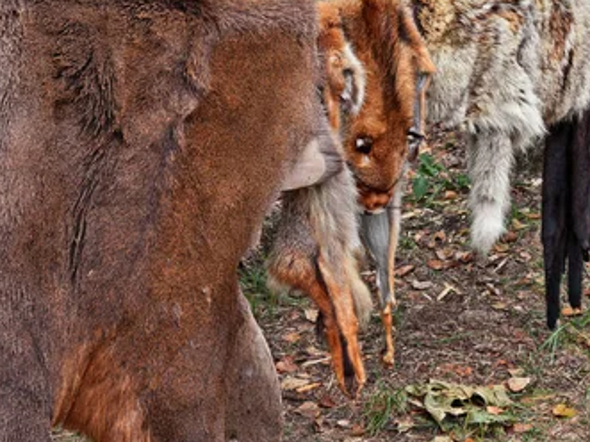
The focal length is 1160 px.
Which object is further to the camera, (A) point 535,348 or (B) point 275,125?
(A) point 535,348

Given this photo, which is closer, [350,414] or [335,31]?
[335,31]

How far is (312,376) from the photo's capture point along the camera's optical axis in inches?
175

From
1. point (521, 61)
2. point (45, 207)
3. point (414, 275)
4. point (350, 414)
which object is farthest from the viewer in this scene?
point (414, 275)

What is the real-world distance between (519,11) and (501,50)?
13cm

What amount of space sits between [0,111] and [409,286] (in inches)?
111

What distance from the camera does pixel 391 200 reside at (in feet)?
9.87

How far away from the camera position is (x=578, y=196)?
341 cm

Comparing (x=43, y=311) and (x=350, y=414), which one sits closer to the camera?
(x=43, y=311)

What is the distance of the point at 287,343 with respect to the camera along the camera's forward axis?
184 inches

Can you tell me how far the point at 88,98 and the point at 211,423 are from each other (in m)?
0.79

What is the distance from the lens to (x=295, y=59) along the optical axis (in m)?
2.63

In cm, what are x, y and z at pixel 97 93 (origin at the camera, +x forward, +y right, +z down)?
(244, -41, -27)

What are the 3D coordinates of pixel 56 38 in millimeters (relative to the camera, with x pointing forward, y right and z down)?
(2423, -493, -378)

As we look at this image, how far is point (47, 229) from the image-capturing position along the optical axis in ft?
8.04

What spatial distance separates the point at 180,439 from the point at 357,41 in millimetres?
1020

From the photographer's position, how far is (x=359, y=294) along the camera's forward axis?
2922 mm

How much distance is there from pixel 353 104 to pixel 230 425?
82 centimetres

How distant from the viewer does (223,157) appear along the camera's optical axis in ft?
8.40

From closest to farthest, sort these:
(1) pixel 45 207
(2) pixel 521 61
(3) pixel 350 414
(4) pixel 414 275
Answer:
(1) pixel 45 207 < (2) pixel 521 61 < (3) pixel 350 414 < (4) pixel 414 275

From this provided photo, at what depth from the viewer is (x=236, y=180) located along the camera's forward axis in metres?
2.58

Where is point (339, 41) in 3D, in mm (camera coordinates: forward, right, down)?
(2732, 105, -424)

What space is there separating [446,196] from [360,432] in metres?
1.86
